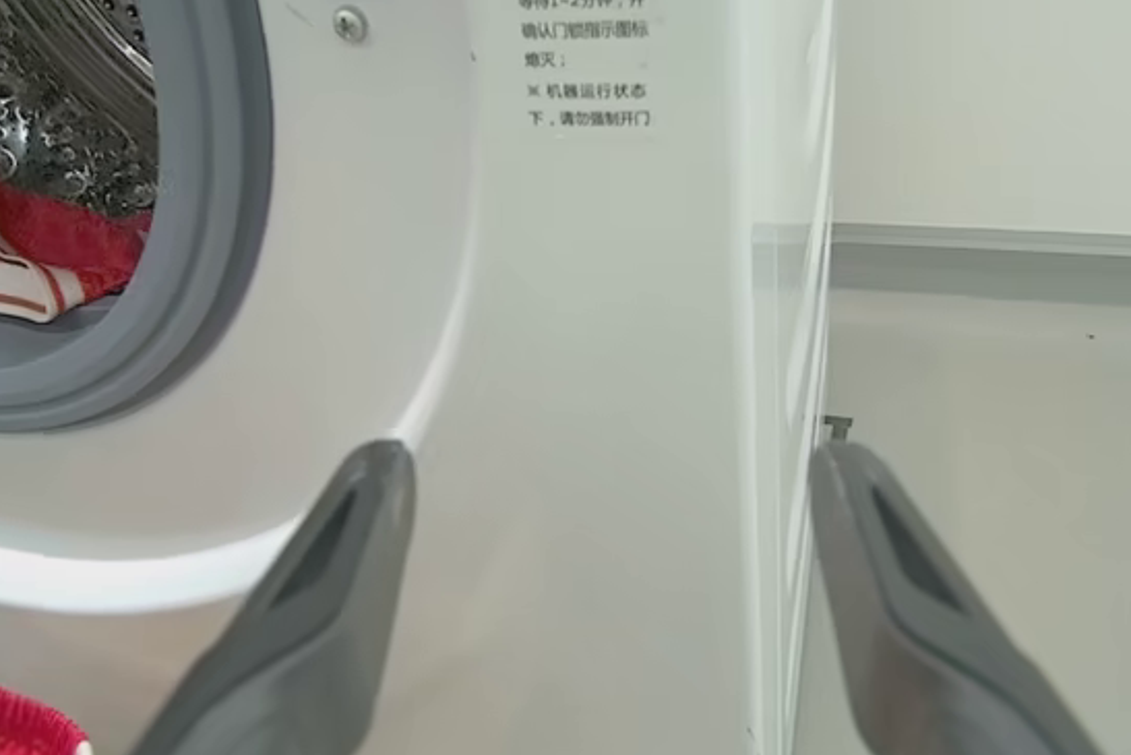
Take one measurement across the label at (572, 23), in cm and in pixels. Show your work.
Physical size ≈ 3.1 cm
Edge pixels: (511, 23), (654, 23)
Size in the image = 654 − 511 = 143 px
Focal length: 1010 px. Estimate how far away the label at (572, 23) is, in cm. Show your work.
Depth = focal length × physical size ÷ size in the image = 1010 × 3.1 ÷ 143 = 21.9 cm
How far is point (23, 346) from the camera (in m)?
0.37
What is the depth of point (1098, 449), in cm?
75.9
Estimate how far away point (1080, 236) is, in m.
0.84
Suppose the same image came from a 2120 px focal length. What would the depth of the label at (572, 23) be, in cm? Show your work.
Depth = focal length × physical size ÷ size in the image = 2120 × 3.1 ÷ 143 = 46.0 cm
